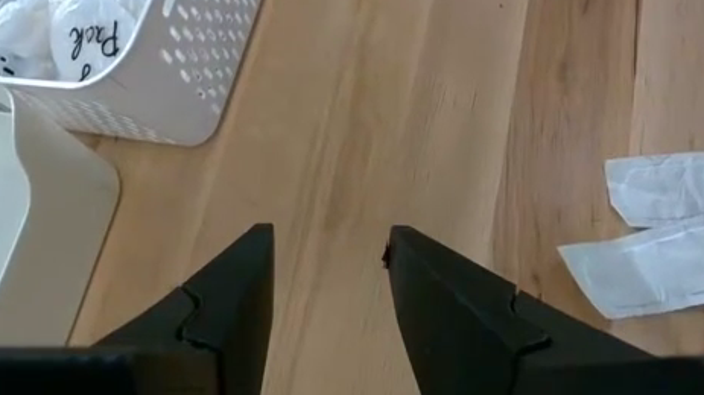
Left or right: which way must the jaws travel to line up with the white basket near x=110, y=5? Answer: Left
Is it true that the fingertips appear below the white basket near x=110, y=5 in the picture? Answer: Yes
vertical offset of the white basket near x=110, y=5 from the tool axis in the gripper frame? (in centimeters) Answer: Up by 4.9 cm
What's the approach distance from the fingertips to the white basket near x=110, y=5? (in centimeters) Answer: Approximately 16.8 cm
